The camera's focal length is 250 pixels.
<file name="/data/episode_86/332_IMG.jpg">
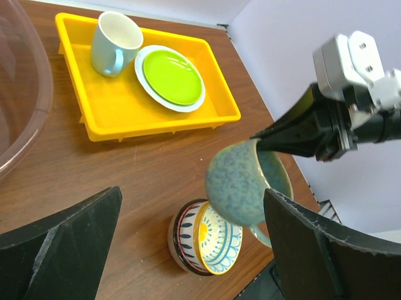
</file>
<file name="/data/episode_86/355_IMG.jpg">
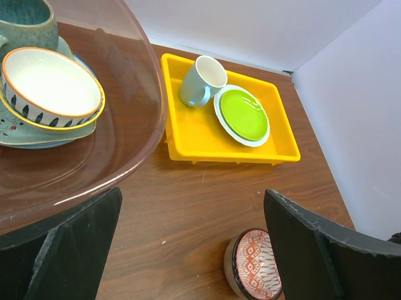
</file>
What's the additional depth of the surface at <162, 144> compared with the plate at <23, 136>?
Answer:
193 mm
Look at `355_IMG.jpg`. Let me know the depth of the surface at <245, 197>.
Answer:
577 mm
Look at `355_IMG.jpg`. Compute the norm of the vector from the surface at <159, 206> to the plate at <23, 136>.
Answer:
239 mm
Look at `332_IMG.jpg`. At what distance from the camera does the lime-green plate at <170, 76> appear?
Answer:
574 mm
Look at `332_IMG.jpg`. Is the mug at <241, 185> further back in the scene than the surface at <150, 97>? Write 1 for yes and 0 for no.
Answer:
0
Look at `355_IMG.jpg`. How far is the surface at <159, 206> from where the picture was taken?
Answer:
458 mm
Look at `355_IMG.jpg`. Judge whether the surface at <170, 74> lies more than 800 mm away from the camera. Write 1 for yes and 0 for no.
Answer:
0
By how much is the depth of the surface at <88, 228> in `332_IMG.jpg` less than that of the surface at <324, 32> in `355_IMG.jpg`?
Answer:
710 mm
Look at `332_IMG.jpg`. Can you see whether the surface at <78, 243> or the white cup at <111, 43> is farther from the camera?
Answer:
the white cup at <111, 43>
